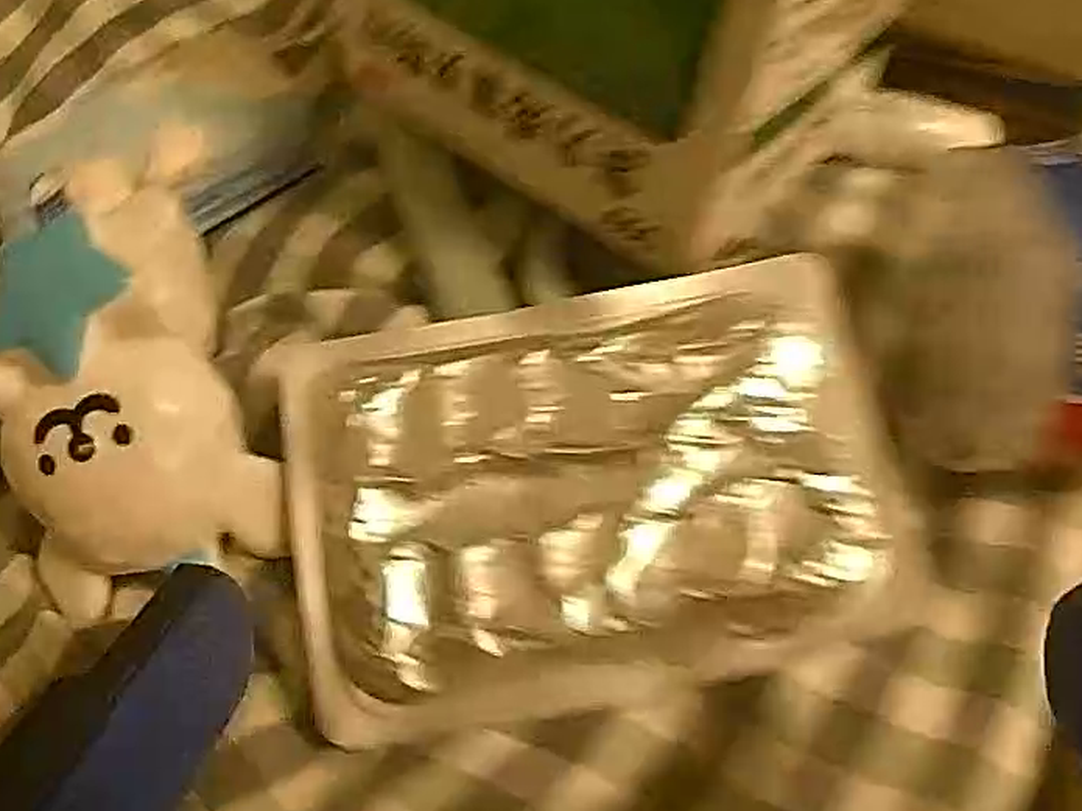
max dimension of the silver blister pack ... 9.7 cm
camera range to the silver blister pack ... 14.5 cm
